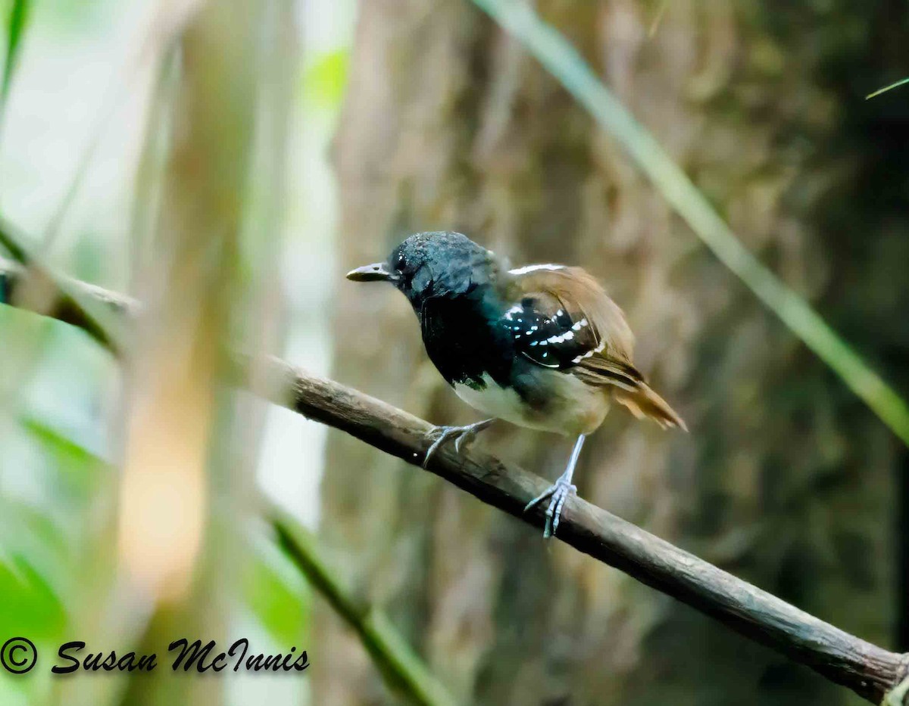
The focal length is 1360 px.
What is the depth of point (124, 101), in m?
0.21
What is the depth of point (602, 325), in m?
0.39
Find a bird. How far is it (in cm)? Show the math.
Location: (519, 345)
Edge pixels: (396, 247), (685, 429)
Apparent size = √((685 − 396)² + (429 − 247)²) = 342 px
Physical size ≈ 9.3 cm
Distance from the camera = focal length × physical size / apparent size = 1360 × 9.3 / 342 = 37.0 cm
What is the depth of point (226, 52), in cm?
19.4
